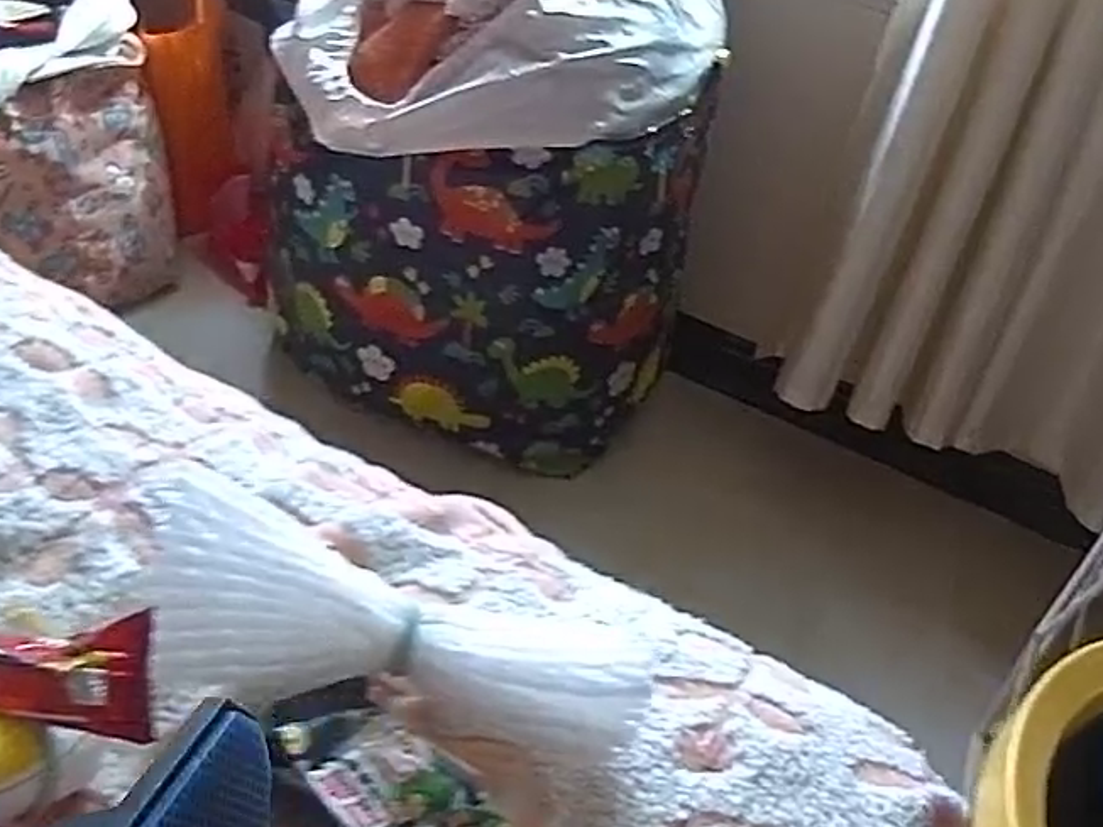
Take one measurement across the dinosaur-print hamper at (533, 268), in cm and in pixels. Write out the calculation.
Physical size ~ 50.0 cm
Edges: (270, 258), (680, 274)
Apparent size = sqrt((680 - 270)**2 + (274 - 258)**2) = 410 px
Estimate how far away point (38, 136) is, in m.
1.033
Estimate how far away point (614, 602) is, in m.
0.346
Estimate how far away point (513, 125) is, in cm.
98.8
